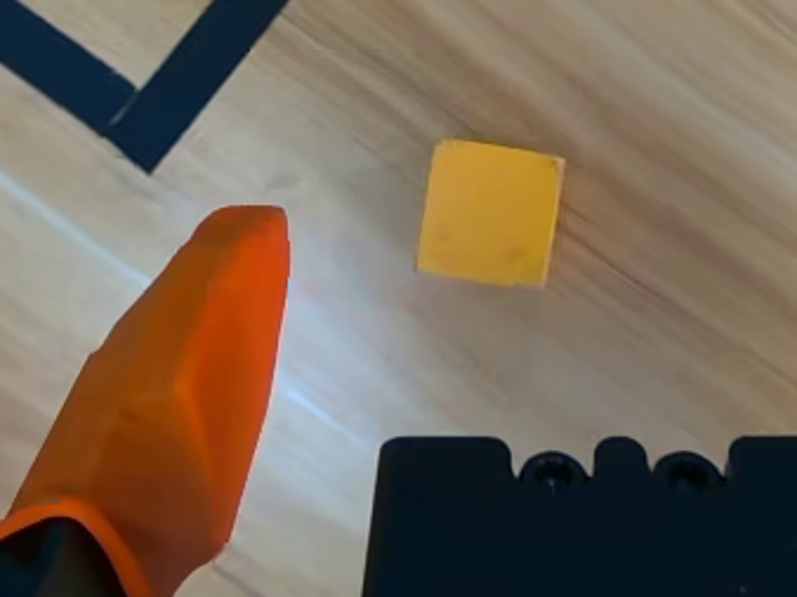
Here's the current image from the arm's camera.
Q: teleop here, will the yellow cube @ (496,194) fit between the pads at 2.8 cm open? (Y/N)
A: N
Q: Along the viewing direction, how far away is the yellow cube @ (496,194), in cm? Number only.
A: 28.9
